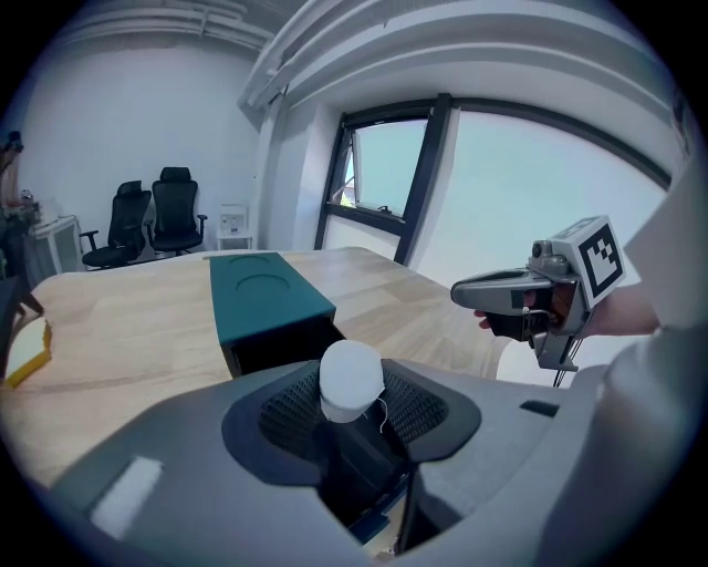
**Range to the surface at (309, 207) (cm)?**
144.8 cm.

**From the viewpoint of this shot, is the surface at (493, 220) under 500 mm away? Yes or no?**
No.

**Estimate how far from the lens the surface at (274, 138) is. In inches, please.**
64.2 in.

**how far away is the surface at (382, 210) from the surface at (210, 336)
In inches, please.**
61.6 in.

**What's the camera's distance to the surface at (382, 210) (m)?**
1.488 m.

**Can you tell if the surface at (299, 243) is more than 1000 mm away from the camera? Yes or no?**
Yes.

